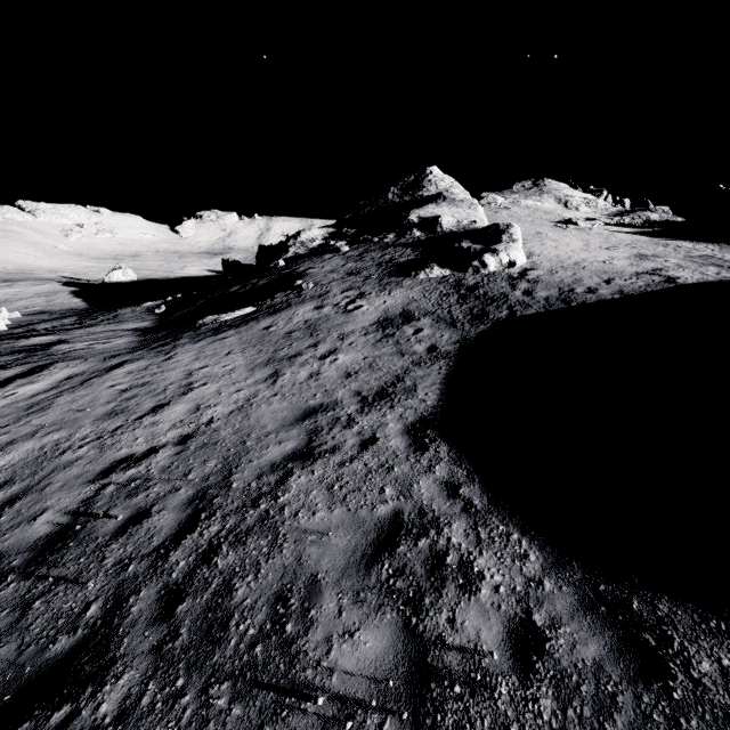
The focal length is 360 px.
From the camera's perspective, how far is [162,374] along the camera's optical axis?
1157 cm

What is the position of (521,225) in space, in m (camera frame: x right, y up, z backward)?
(14.93, 13.30, -34.75)

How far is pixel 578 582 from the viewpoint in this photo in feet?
14.0

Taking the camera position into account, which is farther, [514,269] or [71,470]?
[514,269]

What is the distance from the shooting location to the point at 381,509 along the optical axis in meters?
5.57

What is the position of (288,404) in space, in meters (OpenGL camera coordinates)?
(-1.93, -0.99, -9.15)

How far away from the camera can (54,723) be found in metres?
3.56

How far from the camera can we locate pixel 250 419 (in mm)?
8602

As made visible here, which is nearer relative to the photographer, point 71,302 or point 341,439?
point 341,439

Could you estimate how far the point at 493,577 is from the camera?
441 cm

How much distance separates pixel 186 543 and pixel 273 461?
6.42ft

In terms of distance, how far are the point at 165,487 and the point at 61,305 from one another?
52892 mm

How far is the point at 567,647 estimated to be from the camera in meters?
3.66

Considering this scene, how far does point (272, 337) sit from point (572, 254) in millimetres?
20262

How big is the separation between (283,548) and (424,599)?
6.61 ft

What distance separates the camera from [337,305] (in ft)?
59.5

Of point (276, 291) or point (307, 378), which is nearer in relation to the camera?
point (307, 378)

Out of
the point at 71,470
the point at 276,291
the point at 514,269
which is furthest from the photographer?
the point at 276,291

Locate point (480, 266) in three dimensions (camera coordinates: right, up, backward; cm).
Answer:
(673, 573, -2120)

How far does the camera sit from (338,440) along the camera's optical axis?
741 centimetres

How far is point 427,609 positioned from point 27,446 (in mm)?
9230

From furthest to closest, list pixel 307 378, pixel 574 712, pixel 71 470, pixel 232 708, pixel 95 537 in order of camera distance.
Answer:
pixel 307 378 > pixel 71 470 > pixel 95 537 > pixel 232 708 > pixel 574 712

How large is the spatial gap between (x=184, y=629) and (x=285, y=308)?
15.7m
